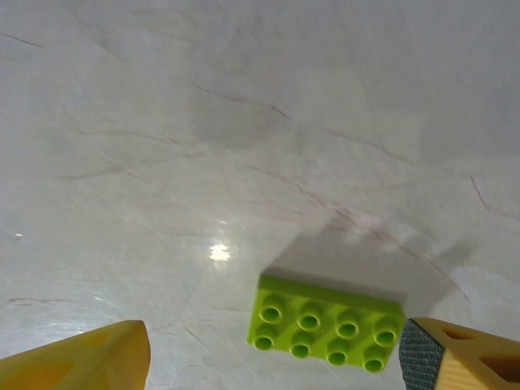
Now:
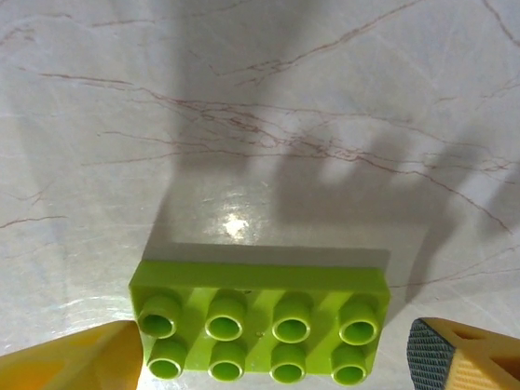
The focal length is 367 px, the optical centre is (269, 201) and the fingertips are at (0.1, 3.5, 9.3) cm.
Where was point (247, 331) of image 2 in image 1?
[321, 326]
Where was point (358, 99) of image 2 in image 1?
[403, 214]
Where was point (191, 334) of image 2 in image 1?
[284, 325]
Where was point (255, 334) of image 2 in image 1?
[321, 331]
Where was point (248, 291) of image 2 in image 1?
[325, 303]
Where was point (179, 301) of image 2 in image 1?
[283, 303]
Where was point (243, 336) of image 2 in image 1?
[318, 330]
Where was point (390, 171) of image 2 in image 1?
[413, 255]
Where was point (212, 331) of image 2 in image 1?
[301, 323]
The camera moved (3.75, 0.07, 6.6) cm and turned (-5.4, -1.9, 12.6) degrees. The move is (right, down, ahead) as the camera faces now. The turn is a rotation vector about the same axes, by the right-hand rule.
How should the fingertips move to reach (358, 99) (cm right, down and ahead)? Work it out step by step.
In image 1: (403, 214)
Lens distortion: small
With the camera's turn undone = (403, 214) rotated by (5.4, 1.9, -12.6) degrees = (413, 148)
Disparity in x = 413 - 358 = 55 px
Pixels from centre = 413 - 269 = 144 px
Depth = (focal length · move right - pixels from centre · move ahead) / disparity = (367 · 3.75 - 144 · 6.6) / 55 = (1376.25 - 950.4) / 55 = 425.85 / 55 = 7.7 cm
Right of the camera = (x - centre x) · depth / focal length = (358 - 269) · 7.7 / 367 = 1.9 cm
Down from the camera = (y - centre y) · depth / focal length = (99 - 201) · 7.7 / 367 = -2.1 cm
From the fingertips = (right, down, depth) - fingertips = (1.9, -2.1, 7.7) - (0.1, 3.5, 9.3) = (1.8, -5.6, -1.6) cm
Between the fingers? no
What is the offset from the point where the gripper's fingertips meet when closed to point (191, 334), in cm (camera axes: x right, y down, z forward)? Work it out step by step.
In image 1: (284, 325)
Lens distortion: small
With the camera's turn undone = (284, 325) rotated by (5.4, 1.9, -12.6) degrees = (318, 281)
Disparity in x = 318 - 191 = 127 px
Pixels from centre = 318 - 269 = 49 px
Depth = (focal length · move right - pixels from centre · move ahead) / disparity = (367 · 3.75 - 49 · 6.6) / 127 = (1376.25 - 323.4) / 127 = 1052.85 / 127 = 8.3 cm
Right of the camera = (x - centre x) · depth / focal length = (191 - 269) · 8.3 / 367 = -1.8 cm
Down from the camera = (y - centre y) · depth / focal length = (334 - 201) · 8.3 / 367 = 3.0 cm
From the fingertips = (right, down, depth) - fingertips = (-1.8, 3.0, 8.3) - (0.1, 3.5, 9.3) = (-1.9, -0.5, -1.0) cm
Between the fingers? yes
